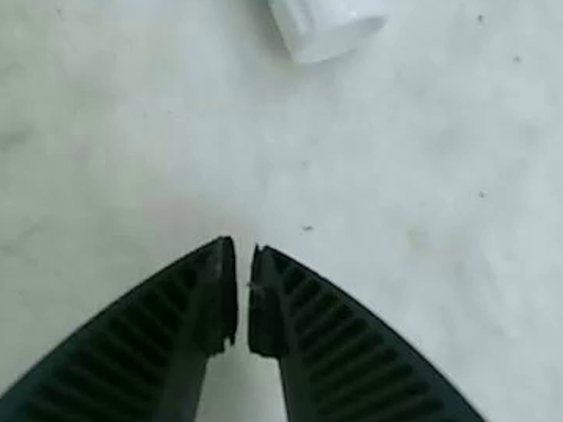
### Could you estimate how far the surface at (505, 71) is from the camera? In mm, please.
165 mm

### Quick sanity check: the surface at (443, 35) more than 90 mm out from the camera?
yes

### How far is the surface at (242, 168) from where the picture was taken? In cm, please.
16.2 cm

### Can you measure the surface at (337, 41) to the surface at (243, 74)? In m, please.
0.024 m

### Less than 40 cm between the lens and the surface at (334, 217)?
yes

